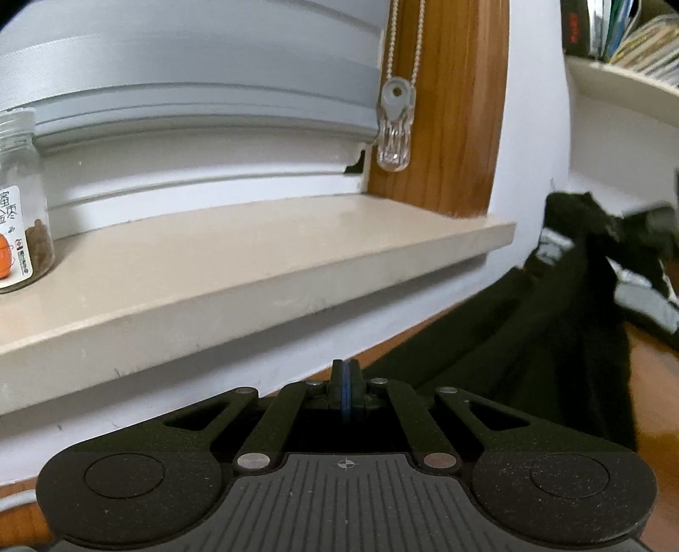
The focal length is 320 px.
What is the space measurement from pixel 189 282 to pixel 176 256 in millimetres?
32

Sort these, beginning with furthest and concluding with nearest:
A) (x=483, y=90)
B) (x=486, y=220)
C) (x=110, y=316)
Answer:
1. (x=486, y=220)
2. (x=483, y=90)
3. (x=110, y=316)

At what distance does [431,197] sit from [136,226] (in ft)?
0.826

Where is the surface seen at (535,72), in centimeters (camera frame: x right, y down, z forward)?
(28.2, -32.7, 32.6)

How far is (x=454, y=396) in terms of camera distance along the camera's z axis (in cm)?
9.0

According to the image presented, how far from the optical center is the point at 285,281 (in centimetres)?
14.0

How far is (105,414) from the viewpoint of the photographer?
13.2 centimetres

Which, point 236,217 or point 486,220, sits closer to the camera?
point 236,217

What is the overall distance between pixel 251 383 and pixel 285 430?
0.144 metres

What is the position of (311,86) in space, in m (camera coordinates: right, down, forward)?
(-0.029, -0.164, 0.216)

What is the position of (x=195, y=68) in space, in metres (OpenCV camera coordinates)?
(-0.099, -0.147, 0.153)

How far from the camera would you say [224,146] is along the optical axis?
0.213 metres

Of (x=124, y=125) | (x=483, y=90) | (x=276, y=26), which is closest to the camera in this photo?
(x=124, y=125)

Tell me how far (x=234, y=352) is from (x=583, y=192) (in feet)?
2.890

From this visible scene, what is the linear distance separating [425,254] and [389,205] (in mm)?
102

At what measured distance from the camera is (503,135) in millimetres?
311

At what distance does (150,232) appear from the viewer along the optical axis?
17.0 centimetres

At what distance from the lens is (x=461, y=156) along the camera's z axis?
254 mm

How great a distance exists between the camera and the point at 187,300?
0.110 metres

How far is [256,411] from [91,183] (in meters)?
0.194

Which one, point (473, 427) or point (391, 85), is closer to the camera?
point (473, 427)

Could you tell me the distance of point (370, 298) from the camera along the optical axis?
0.837 feet

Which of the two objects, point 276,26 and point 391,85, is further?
point 391,85
